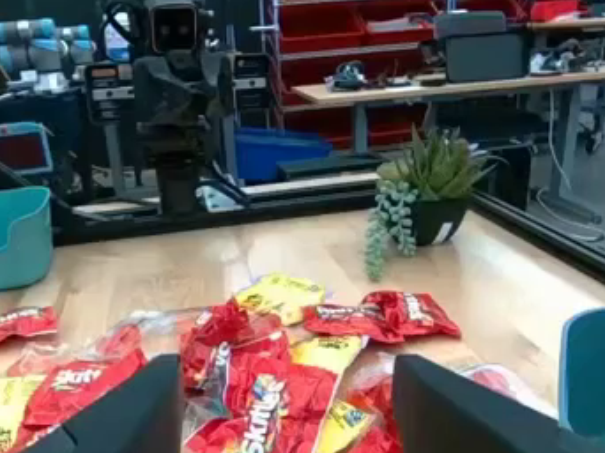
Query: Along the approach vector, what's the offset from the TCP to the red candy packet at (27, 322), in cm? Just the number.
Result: 36.6
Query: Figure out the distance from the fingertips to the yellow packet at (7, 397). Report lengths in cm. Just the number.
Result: 33.2
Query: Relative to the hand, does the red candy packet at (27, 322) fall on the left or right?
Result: left
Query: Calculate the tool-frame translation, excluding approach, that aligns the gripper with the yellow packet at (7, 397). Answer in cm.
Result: 16.7 left / 15.8 down
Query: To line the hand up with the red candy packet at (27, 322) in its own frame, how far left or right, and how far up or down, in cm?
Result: 19.8 left / 16.2 down
